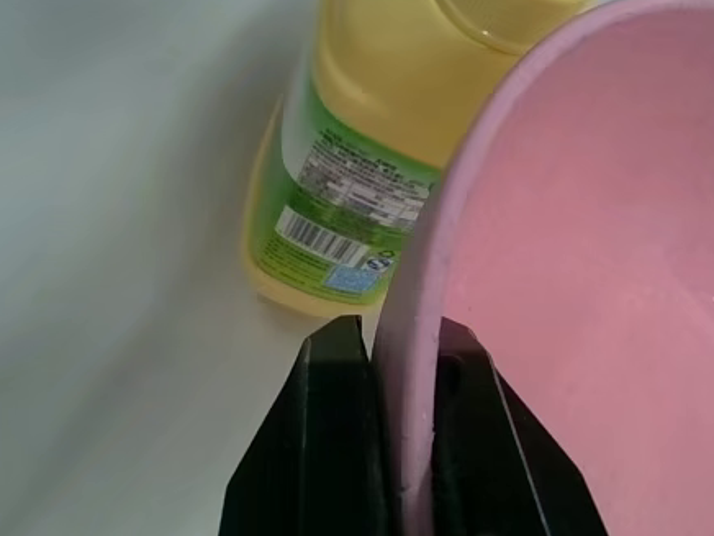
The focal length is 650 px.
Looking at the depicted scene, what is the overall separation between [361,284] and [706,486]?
10.9 centimetres

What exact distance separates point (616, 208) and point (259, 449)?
4.11 inches

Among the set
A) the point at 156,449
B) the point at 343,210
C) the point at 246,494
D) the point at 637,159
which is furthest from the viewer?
the point at 156,449

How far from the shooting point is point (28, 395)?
0.216 metres

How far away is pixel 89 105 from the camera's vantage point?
10.21 inches

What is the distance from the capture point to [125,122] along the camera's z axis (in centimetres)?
26.1

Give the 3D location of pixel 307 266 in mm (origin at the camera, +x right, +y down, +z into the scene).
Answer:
(-15, 0, 201)

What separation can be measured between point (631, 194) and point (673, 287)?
2.6 cm

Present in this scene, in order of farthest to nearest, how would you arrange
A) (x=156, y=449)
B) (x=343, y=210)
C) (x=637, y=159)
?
(x=156, y=449)
(x=343, y=210)
(x=637, y=159)

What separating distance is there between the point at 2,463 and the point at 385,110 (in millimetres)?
168

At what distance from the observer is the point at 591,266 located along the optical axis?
0.460 feet

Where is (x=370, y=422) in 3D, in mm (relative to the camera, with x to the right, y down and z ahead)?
(1, 15, 63)

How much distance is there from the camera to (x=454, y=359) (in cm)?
7.3

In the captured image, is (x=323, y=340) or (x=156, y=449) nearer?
(x=323, y=340)

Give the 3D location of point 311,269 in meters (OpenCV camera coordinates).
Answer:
(-0.014, 0.001, 0.202)

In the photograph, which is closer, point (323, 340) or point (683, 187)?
point (323, 340)

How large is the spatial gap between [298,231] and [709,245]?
0.348ft

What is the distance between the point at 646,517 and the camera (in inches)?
5.46

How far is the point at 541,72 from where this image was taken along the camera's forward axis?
0.266ft

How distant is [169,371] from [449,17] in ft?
0.526

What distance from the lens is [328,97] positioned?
142 millimetres

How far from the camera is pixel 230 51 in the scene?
288mm

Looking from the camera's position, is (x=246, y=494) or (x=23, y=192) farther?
(x=23, y=192)
